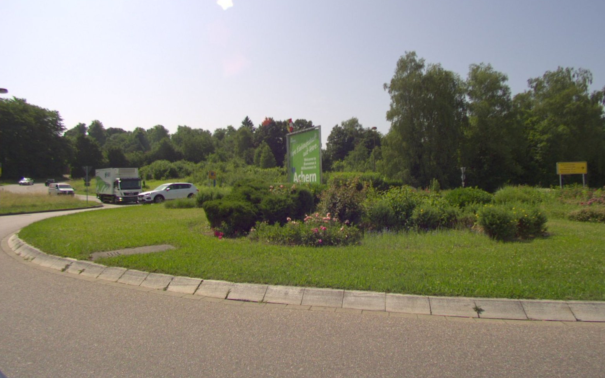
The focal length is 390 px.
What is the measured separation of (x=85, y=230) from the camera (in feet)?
35.8

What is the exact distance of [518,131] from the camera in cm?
5372

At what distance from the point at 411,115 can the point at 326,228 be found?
1727 inches

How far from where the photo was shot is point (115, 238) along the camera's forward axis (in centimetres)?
891

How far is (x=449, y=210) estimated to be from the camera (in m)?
9.84

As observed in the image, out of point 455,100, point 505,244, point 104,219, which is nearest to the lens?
point 505,244

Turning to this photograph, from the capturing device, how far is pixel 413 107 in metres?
48.8

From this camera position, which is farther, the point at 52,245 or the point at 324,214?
the point at 324,214

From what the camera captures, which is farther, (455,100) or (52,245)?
(455,100)

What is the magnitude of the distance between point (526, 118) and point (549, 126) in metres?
4.32

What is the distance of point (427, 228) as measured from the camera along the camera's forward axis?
943cm

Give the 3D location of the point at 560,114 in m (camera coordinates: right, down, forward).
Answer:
(43.07, -12.11, 65.24)

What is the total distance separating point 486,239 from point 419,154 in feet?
140

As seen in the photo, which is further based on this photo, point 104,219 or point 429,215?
point 104,219

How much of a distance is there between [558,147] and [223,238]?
236ft

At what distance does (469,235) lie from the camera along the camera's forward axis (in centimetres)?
839

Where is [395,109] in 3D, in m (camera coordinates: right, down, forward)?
(11.93, -9.85, 49.71)

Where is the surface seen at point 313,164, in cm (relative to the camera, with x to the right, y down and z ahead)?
(47, -100, 1613)

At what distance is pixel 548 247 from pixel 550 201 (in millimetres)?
7970

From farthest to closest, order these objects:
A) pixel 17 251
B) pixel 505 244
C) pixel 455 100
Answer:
pixel 455 100 → pixel 17 251 → pixel 505 244

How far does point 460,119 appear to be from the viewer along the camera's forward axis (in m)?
51.2

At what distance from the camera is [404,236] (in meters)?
8.82

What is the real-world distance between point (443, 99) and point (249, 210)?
47636 millimetres
